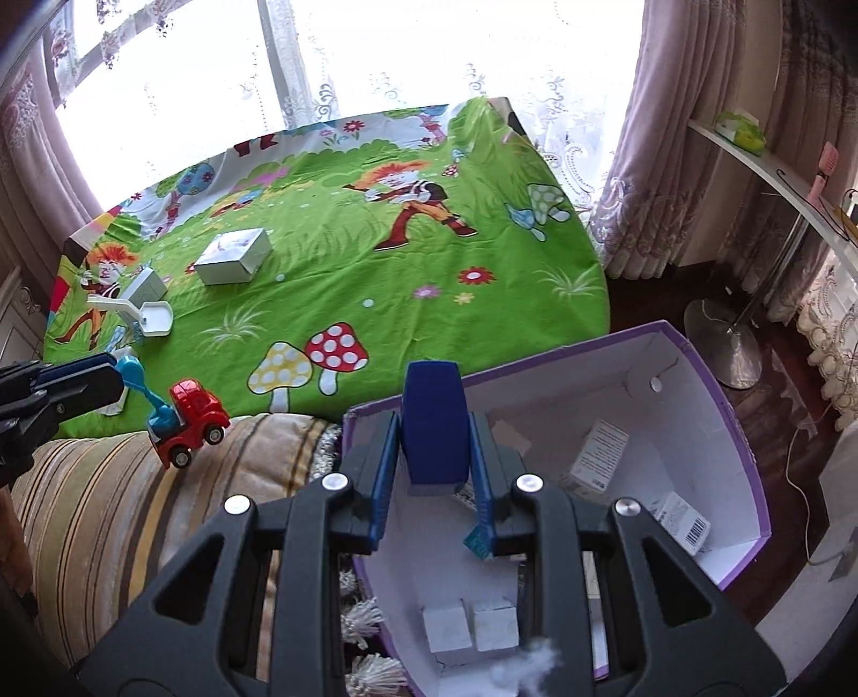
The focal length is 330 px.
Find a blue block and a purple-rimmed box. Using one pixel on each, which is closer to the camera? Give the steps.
Blue block: at (436, 436), depth ~ 11.2 cm
Purple-rimmed box: at (686, 446), depth ~ 24.7 cm
Compare the depths: 11.2 < 24.7
Answer: blue block
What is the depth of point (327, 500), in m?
0.07
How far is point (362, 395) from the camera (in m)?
0.25
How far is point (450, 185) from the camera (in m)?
0.45
